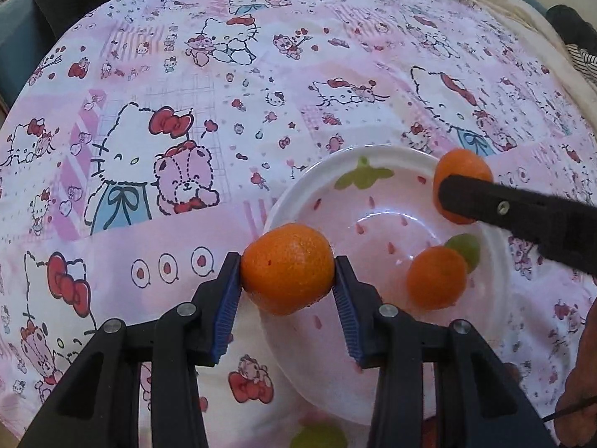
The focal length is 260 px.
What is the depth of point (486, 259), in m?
0.16
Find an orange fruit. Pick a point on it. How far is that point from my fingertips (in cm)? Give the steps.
Where the fingertips would meet: pixel (285, 263), depth ≈ 13.1 cm
Orange fruit: pixel (288, 268), depth ≈ 9.5 cm
Forward = object depth - fingertip depth = 9.5 - 13.1 = -3.6 cm
Right of the fingertips ≈ 0.1 cm
Down from the fingertips ≈ -0.7 cm
Total distance = sqrt(forward^2 + right^2 + down^2) = sqrt((-3.6)^2 + 0.1^2 + (-0.7)^2) = 3.7 cm
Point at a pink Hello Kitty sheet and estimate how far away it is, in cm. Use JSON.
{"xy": [146, 151], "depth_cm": 17.9}
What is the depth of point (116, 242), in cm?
14.1
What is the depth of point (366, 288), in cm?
8.7
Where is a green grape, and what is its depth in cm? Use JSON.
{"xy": [464, 244], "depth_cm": 15.3}
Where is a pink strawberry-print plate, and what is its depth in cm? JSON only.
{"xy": [366, 196], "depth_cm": 18.7}
